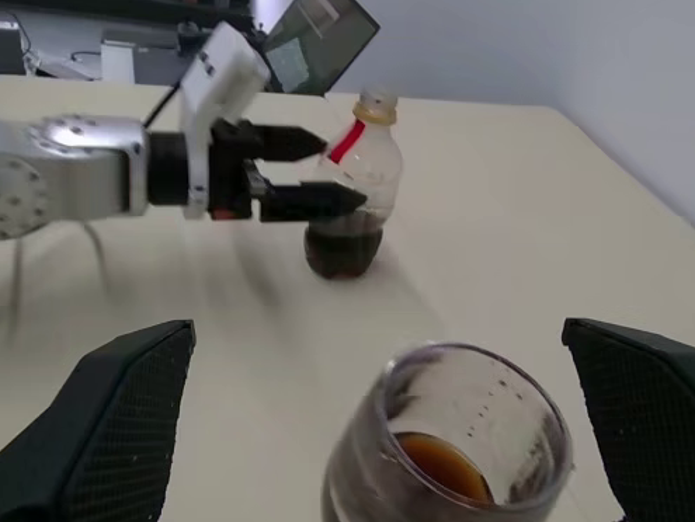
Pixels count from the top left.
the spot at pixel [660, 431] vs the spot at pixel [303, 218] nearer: spot at pixel [660, 431]
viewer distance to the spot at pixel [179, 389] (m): 0.09
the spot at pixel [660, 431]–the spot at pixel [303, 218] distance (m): 0.32
